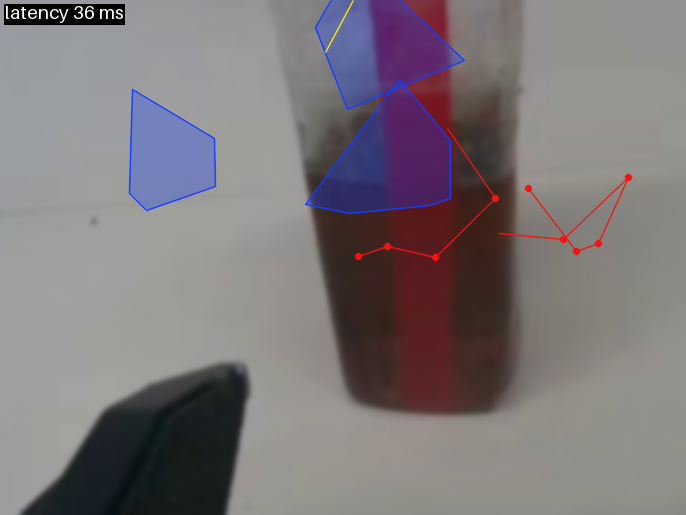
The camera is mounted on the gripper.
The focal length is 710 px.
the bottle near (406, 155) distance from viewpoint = 141 mm
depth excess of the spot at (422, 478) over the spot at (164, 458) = 86 mm
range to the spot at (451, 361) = 164 mm
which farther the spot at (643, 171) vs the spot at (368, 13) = The spot at (643, 171)
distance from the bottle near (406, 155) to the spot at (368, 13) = 27 mm
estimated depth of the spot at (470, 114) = 136 mm
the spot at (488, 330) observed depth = 159 mm
